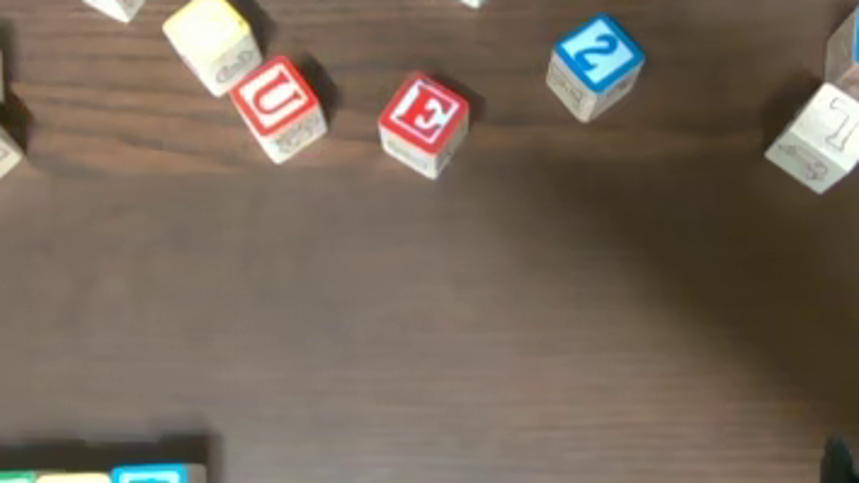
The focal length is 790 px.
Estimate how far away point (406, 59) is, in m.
0.382
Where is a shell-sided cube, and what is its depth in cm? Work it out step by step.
Position in the image: (207, 30)
Edge pixels: (188, 64), (242, 18)
Apparent size = sqrt((242 - 188)**2 + (64 - 18)**2) = 71 px
Physical size ~ 3.2 cm
Distance from the camera = focal length * physical size / apparent size = 790 * 3.2 / 71 = 35.6 cm
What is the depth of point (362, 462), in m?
0.338
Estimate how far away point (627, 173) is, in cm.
36.4
